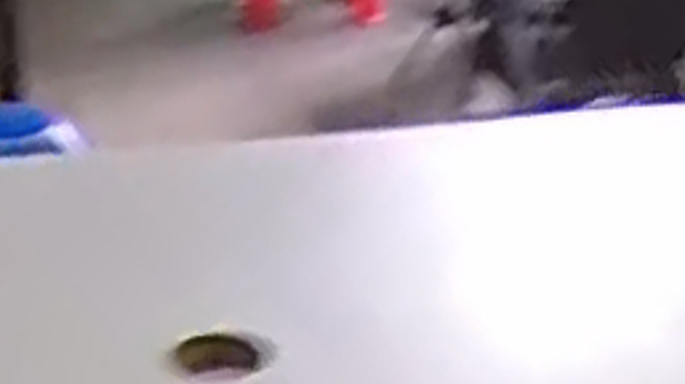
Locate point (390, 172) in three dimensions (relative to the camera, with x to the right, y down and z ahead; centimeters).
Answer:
(3.9, -1.6, 121.1)

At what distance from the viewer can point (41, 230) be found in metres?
1.108

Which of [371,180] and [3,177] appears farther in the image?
[371,180]

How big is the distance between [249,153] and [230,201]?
0.050 meters

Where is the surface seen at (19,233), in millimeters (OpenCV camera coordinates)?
(-231, 30, 1099)

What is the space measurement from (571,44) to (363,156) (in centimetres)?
137.5

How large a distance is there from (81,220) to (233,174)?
12.8 cm

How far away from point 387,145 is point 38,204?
291mm

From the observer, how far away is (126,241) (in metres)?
1.155

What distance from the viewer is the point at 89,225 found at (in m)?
1.135

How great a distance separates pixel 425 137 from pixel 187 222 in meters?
0.207

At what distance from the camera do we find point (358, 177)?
3.982 feet

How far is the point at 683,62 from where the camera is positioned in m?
2.434

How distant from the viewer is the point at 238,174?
3.926 feet

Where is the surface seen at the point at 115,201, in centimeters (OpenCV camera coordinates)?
(-16.9, 0.7, 114.4)

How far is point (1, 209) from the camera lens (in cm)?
108.7

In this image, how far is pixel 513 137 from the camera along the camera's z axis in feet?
3.993

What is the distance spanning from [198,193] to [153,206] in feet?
0.130

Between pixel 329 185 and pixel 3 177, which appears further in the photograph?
pixel 329 185

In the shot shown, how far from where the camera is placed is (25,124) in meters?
2.407
